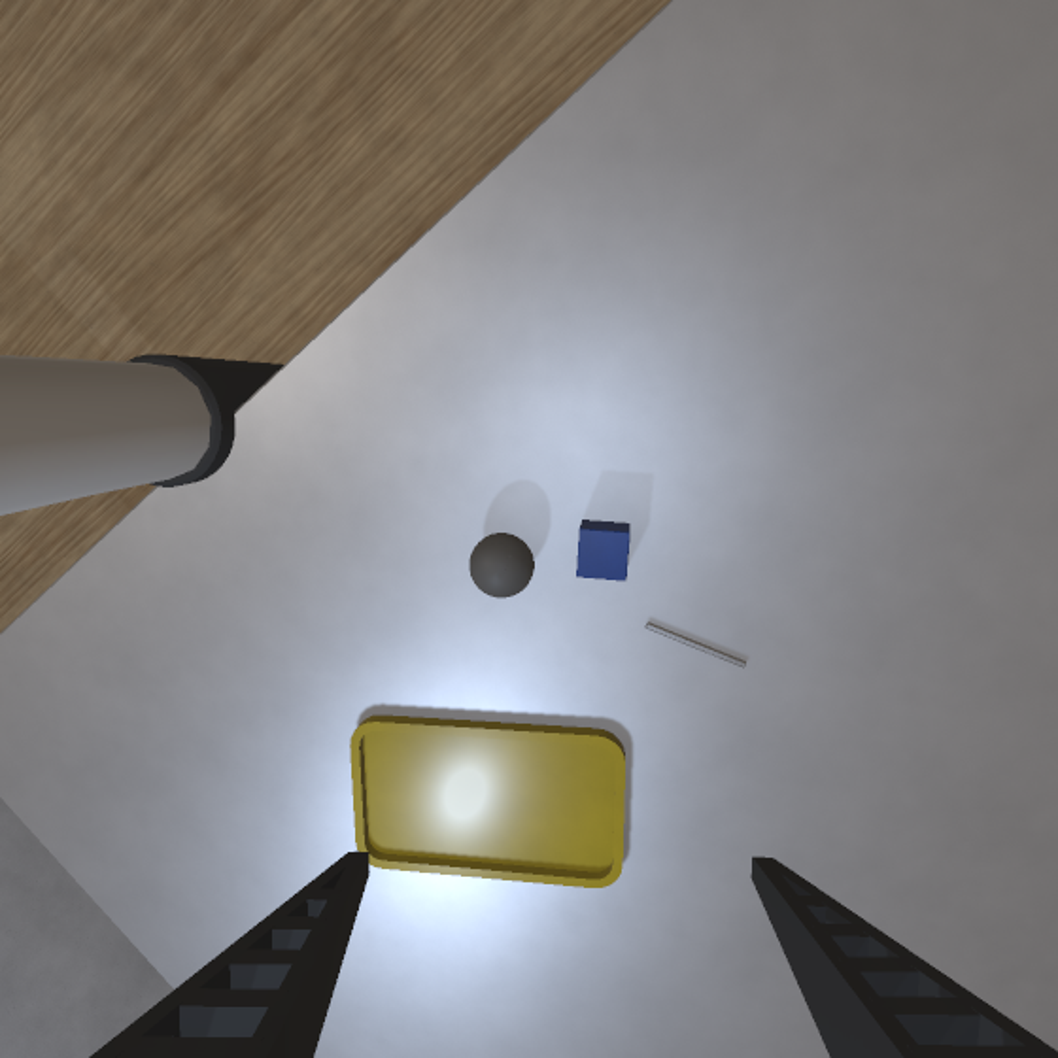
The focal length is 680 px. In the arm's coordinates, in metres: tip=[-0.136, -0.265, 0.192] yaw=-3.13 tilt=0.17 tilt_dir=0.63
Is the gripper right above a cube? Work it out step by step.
Cube: pixel (603, 550)
Spot straight below the gripper: (601, 553)
Gap right in the picture ≈ 0.001 m
Gap up in the picture ≈ 0.002 m
Picture right, in the arm's axes = (cos(yaw), sin(yaw)) = (cos(-3.13), sin(-3.13)) = (-1.000, -0.012)
Picture up, in the arm's axes = (-sin(yaw), cos(yaw)) = (0.012, -1.000)
Move = gap right × picture right + gap up × picture up = 0.001 × (-1.000, -0.012) + 0.002 × (0.012, -1.000) = (-0.001, -0.002) m
Goal = tip + move = (-0.136, -0.265) + (-0.001, -0.002) = (-0.137, -0.267) m
Distance to move = √((-0.001)² + (-0.002)²) = 0.002 m
Lined up (within 0.02 m)? 0.002 < 0.02, so yes
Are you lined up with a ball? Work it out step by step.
Ball: pixel (501, 565)
Spot straight below the gripper: (601, 553)
Gap right in the picture ≈ -0.062 m
Gap up in the picture ≈ -0.008 m
Picture right, in the arm's axes = (cos(yaw), sin(yaw)) = (cos(-3.13), sin(-3.13)) = (-1.000, -0.012)
Picture up, in the arm's axes = (-sin(yaw), cos(yaw)) = (0.012, -1.000)
Move = gap right × picture right + gap up × picture up = -0.062 × (-1.000, -0.012) + (-0.008) × (0.012, -1.000) = (0.062, 0.009) m
Goal = tip + move = (-0.136, -0.265) + (0.062, 0.009) = (-0.074, -0.256) m
Distance to move = √(0.062² + 0.009²) = 0.063 m
Lined up (within 0.02 m)? 0.063 ≥ 0.02, so no
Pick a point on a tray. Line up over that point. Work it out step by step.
Tray: pixel (490, 800)
Spot straight below the gripper: (601, 553)
Gap right in the picture ≈ -0.074 m
Gap up in the picture ≈ -0.198 m
Picture right, in the arm's axes = (cos(yaw), sin(yaw)) = (cos(-3.13), sin(-3.13)) = (-1.000, -0.012)
Picture up, in the arm's axes = (-sin(yaw), cos(yaw)) = (0.012, -1.000)
Move = gap right × picture right + gap up × picture up = -0.074 × (-1.000, -0.012) + (-0.198) × (0.012, -1.000) = (0.072, 0.199) m
Goal = tip + move = (-0.136, -0.265) + (0.072, 0.199) = (-0.064, -0.066) m
Distance to move = √(0.072² + 0.199²) = 0.212 m
Already lined up (within 0.02 m)? 0.212 ≥ 0.02, so no
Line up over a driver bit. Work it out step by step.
Driver bit: pixel (696, 645)
Spot straight below the gripper: (601, 553)
Gap right in the picture ≈ 0.065 m
Gap up in the picture ≈ -0.066 m
Picture right, in the arm's axes = (cos(yaw), sin(yaw)) = (cos(-3.13), sin(-3.13)) = (-1.000, -0.012)
Picture up, in the arm's axes = (-sin(yaw), cos(yaw)) = (0.012, -1.000)
Move = gap right × picture right + gap up × picture up = 0.065 × (-1.000, -0.012) + (-0.066) × (0.012, -1.000) = (-0.066, 0.065) m
Goal = tip + move = (-0.136, -0.265) + (-0.066, 0.065) = (-0.202, -0.200) m
Distance to move = √((-0.066)² + 0.065²) = 0.093 m
Already lined up (within 0.02 m)? 0.093 ≥ 0.02, so no
